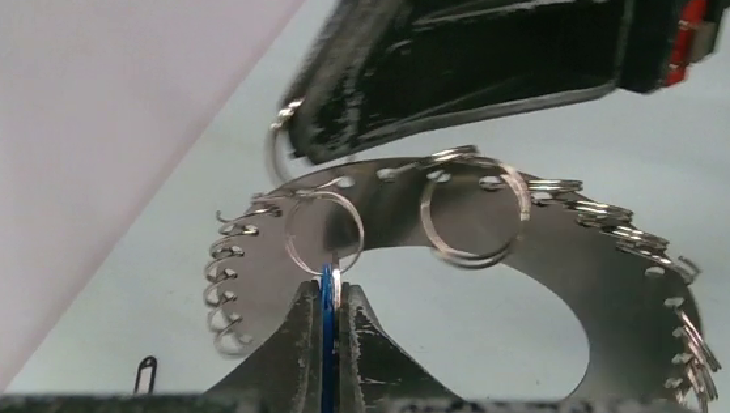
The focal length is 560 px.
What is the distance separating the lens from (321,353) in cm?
9.7

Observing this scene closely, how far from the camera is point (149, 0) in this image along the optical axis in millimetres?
653

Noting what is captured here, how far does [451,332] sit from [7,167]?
478mm

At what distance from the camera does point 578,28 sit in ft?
0.461

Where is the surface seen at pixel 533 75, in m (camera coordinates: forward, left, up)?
(0.145, -0.042, 0.033)

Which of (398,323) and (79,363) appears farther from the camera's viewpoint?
(79,363)

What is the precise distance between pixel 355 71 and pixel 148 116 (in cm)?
62.4

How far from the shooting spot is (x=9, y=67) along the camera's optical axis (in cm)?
55.0

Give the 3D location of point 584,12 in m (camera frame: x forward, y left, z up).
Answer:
(0.138, -0.052, 0.046)

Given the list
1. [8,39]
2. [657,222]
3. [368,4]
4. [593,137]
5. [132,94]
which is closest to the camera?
[368,4]

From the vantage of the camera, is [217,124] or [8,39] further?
[217,124]

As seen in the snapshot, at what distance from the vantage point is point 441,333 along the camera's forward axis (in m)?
0.453

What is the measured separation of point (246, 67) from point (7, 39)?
306mm

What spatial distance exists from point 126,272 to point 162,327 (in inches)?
4.32

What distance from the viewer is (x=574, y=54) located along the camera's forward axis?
0.473 feet

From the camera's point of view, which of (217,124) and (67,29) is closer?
(67,29)

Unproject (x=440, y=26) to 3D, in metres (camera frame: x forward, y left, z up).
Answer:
(0.129, -0.017, 0.041)

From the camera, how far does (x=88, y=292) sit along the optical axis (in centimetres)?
64.6

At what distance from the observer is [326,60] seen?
0.405 ft

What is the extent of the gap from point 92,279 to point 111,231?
0.201ft

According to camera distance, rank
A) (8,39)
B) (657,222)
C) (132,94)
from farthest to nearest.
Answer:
(132,94)
(8,39)
(657,222)

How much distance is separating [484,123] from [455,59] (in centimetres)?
44.5

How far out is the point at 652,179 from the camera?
1.521 ft
